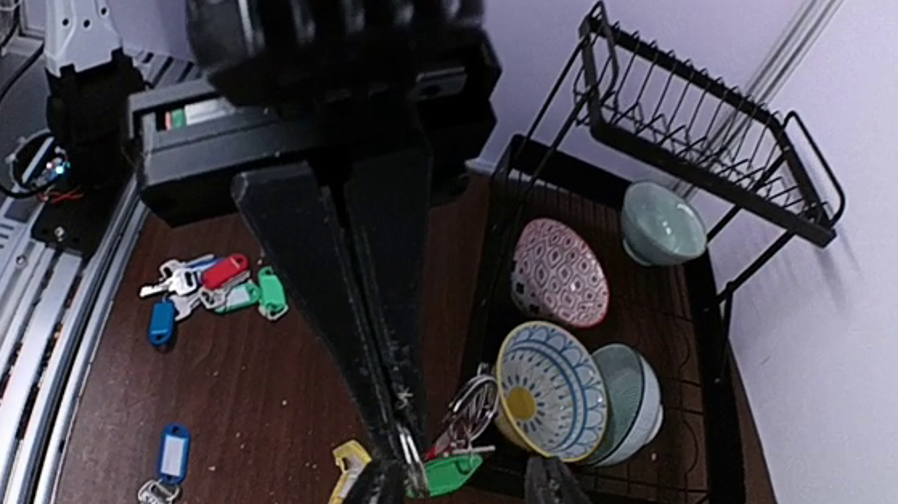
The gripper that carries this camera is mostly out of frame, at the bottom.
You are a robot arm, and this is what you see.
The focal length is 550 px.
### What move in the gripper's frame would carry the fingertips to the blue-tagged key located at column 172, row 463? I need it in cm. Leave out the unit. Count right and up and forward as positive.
[-21.3, -23.2, 16.1]

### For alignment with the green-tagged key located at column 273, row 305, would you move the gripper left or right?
left

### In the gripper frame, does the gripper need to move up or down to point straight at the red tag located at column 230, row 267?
down

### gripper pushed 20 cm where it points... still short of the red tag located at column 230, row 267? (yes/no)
yes

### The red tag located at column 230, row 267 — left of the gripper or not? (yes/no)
yes

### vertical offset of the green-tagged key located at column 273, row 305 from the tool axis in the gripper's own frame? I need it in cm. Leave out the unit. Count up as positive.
-19.0

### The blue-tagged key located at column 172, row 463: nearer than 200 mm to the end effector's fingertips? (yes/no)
no

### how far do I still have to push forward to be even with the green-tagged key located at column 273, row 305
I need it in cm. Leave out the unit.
31.7

